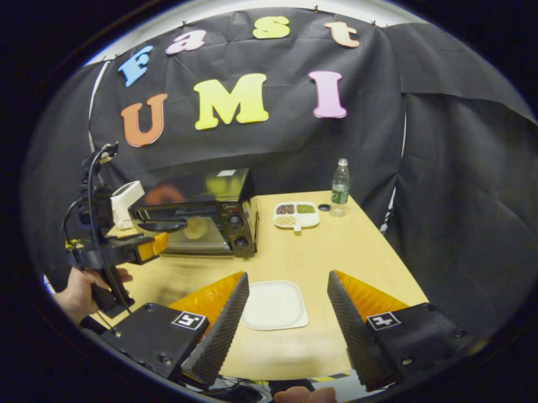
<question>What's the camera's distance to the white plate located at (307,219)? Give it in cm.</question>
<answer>59.2 cm</answer>
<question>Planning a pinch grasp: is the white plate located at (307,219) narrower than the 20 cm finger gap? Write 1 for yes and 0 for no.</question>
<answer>1</answer>
